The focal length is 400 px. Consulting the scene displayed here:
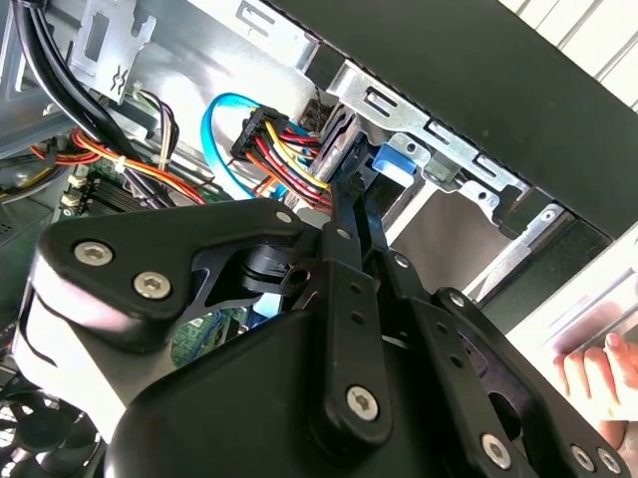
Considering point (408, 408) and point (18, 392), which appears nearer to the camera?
point (408, 408)

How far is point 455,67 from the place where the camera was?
0.121m

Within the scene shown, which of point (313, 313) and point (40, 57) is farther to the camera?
point (40, 57)

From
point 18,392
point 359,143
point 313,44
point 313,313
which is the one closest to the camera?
point 313,313

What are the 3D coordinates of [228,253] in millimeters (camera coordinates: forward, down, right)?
(98, 4, -22)

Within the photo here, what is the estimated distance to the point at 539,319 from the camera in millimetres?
388

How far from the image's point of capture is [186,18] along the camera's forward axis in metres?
0.271

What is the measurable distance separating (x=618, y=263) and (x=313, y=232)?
357 mm

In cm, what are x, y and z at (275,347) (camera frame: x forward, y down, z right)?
(7.6, 2.1, -0.8)

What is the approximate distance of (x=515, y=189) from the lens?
14.9 cm

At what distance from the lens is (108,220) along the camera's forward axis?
8.0cm

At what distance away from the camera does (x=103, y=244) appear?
7.5 cm

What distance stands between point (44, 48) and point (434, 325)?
190 mm

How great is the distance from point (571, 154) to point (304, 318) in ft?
0.359

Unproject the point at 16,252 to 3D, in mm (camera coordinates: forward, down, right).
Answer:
(317, 13, -245)

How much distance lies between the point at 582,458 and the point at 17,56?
26.0cm

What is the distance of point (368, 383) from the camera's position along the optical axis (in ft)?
0.224

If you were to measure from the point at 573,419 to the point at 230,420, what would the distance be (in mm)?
75

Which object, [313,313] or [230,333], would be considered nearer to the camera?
[313,313]

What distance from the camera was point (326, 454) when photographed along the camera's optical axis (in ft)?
0.201

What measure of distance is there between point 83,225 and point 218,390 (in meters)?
0.042

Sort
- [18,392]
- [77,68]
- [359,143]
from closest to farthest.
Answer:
[359,143] < [77,68] < [18,392]

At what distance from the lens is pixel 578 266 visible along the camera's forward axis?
15.3 centimetres
